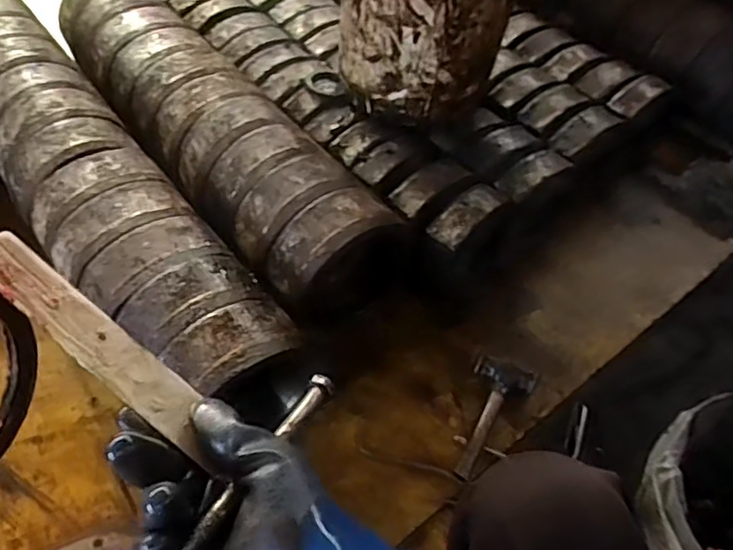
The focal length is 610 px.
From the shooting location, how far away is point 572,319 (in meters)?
1.08

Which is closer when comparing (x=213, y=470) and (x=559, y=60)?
(x=213, y=470)

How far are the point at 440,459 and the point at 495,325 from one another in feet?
0.81

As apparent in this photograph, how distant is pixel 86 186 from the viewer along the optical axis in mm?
858

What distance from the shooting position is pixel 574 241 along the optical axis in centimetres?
114.9

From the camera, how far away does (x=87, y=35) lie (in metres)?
1.14

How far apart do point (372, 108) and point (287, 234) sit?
32.0 centimetres

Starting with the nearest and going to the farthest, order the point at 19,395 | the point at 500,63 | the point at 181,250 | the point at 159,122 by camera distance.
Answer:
the point at 19,395, the point at 181,250, the point at 159,122, the point at 500,63

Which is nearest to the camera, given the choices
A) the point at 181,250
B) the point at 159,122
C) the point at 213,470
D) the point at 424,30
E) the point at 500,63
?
the point at 213,470

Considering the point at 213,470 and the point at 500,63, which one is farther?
the point at 500,63

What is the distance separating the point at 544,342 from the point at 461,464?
280 millimetres

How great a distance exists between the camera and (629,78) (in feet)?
3.82

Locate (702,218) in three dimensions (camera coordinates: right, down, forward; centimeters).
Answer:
(66.9, -11.3, 127.0)

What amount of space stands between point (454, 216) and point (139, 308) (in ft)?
1.59

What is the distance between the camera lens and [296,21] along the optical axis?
4.078ft

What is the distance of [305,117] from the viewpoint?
3.569ft

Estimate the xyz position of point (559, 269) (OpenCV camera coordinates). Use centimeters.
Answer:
(34.6, -1.0, 112.8)

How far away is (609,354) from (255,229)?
0.62 meters

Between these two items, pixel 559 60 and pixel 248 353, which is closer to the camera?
pixel 248 353

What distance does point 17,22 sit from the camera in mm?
1087

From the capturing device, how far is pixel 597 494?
40.7 cm

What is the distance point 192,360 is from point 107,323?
346 millimetres

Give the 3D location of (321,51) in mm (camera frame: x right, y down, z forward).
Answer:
(-91, -445, 1204)
